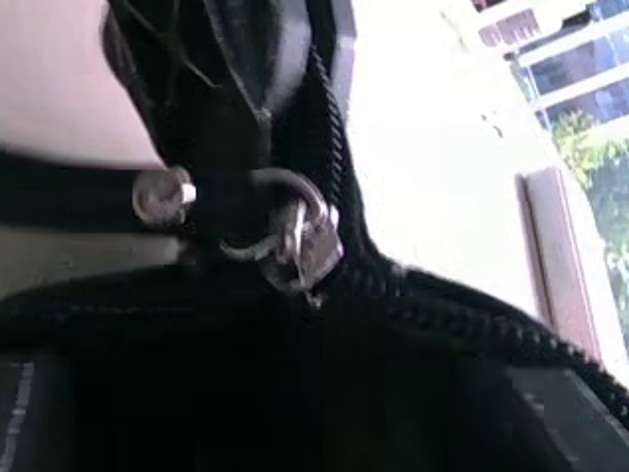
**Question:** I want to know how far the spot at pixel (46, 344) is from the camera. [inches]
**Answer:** 2.9 inches

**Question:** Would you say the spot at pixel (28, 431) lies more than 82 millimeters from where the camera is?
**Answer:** no

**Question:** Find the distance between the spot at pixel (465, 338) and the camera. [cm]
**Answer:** 7.8 centimeters

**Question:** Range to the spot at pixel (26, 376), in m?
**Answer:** 0.067 meters

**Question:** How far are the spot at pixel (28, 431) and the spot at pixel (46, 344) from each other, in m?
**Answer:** 0.014 meters

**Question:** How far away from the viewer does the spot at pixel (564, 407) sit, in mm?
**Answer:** 70 millimeters

